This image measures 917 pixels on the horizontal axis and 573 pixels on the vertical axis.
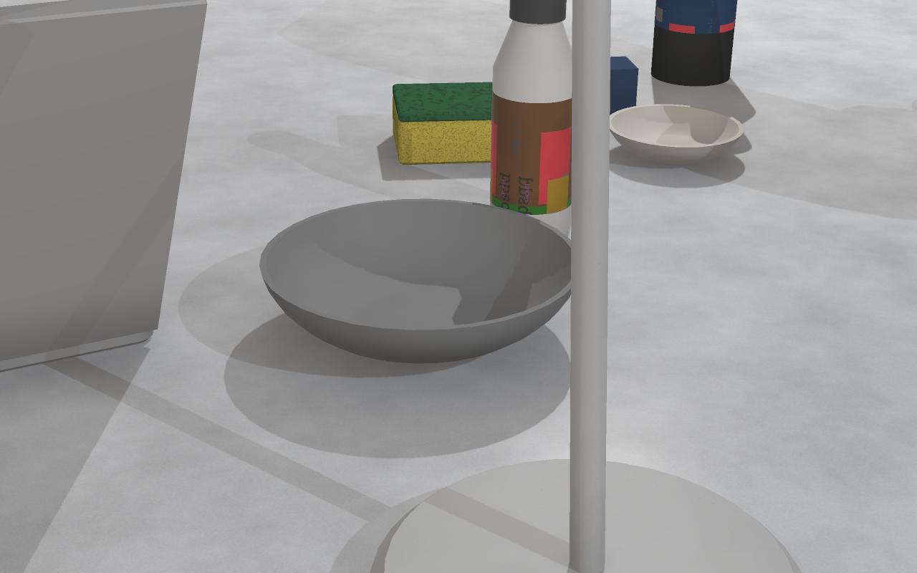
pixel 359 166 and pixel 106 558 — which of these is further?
pixel 359 166

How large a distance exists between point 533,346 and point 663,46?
0.453 m

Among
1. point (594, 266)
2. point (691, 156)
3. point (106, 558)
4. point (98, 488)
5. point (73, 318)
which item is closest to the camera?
point (594, 266)

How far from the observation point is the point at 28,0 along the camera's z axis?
1.253 metres

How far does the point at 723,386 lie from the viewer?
613 mm

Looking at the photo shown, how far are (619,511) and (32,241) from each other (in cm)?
25.5

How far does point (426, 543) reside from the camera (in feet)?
1.553

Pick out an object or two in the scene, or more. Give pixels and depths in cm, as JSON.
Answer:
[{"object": "bottle", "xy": [533, 114], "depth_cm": 73.1}]

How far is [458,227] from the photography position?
2.332ft

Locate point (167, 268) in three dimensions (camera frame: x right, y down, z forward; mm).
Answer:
(-152, -10, 722)

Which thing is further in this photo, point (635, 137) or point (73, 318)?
point (635, 137)

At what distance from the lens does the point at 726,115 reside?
0.901 meters

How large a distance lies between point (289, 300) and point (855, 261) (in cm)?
31.8

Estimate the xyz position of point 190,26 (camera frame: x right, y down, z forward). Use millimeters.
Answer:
(-95, -92, 485)

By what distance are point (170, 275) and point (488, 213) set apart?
6.61 inches

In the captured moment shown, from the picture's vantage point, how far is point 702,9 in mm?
1006

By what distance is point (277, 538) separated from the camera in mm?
505

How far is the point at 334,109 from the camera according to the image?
97.1 cm
